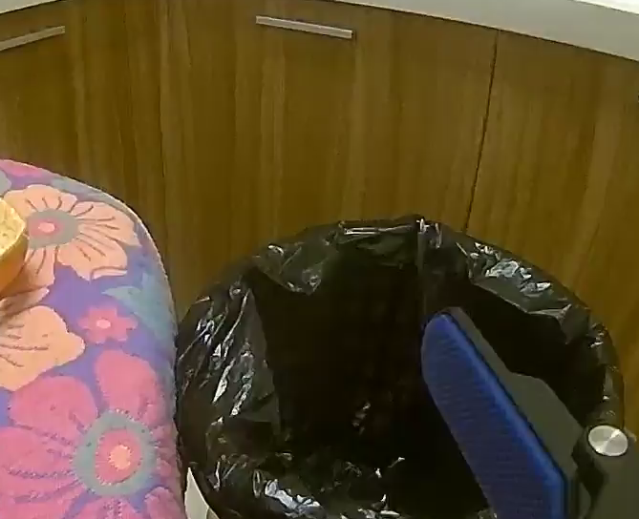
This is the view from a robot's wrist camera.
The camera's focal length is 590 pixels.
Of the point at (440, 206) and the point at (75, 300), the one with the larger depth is the point at (440, 206).
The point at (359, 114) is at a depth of 75.0 centimetres.
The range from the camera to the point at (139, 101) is 88.1 centimetres.
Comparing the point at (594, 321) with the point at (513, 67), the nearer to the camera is the point at (594, 321).
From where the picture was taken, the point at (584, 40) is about 55.5 centimetres away.
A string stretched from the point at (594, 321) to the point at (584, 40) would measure 34.3 centimetres.
